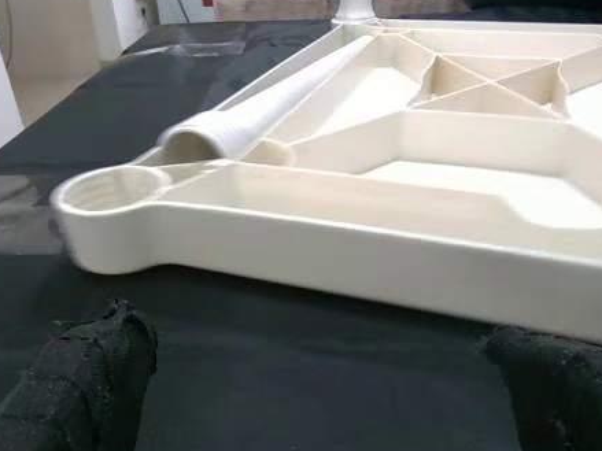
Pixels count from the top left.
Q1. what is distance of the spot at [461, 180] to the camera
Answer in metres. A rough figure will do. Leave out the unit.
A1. 0.32

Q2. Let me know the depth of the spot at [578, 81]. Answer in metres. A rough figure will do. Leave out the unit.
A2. 0.44

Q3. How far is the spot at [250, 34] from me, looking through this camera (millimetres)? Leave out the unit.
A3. 794

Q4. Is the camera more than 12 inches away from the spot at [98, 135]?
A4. Yep.

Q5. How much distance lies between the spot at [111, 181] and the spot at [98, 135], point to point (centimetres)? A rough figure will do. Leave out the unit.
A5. 19

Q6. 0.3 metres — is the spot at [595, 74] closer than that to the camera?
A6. Nope.

